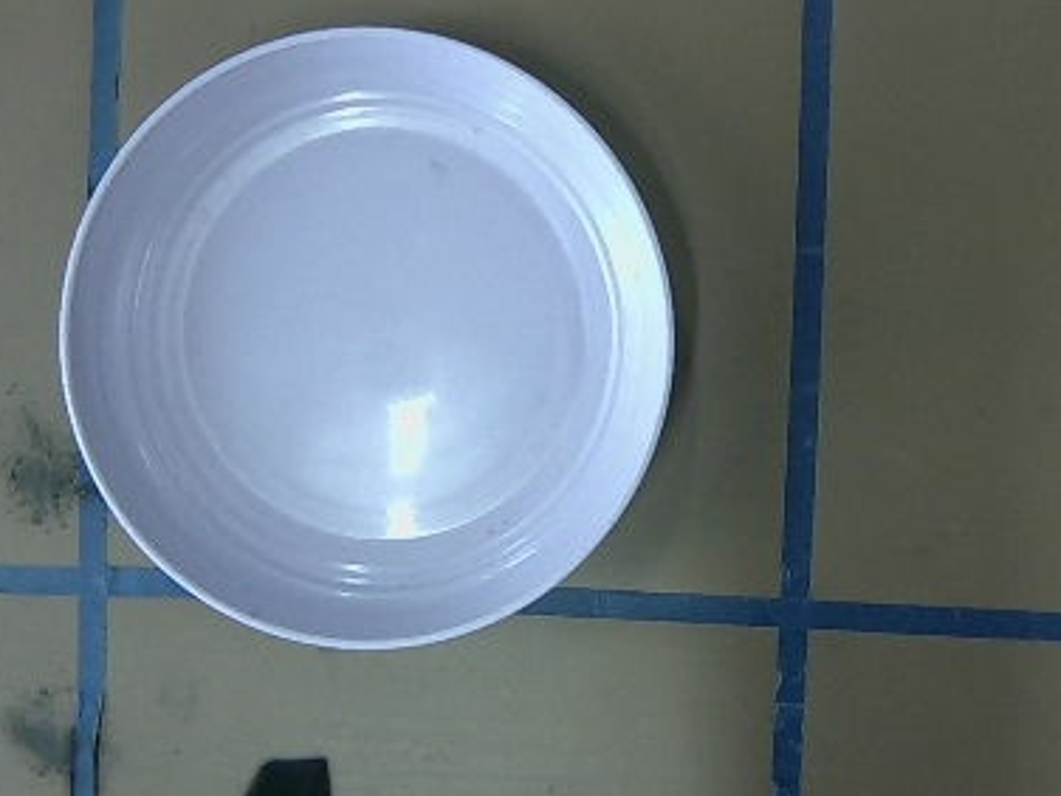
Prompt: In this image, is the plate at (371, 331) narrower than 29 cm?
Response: yes

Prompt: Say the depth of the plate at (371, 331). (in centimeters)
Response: 44.2 cm

